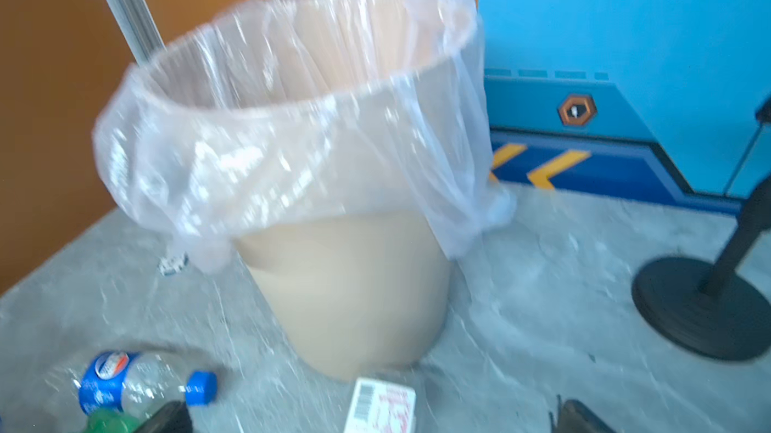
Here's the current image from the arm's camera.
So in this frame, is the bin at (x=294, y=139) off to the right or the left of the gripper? left
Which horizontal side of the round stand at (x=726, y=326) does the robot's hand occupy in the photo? left
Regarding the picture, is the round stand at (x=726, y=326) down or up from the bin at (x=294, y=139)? down
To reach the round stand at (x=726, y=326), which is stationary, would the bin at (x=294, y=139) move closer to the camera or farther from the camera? farther
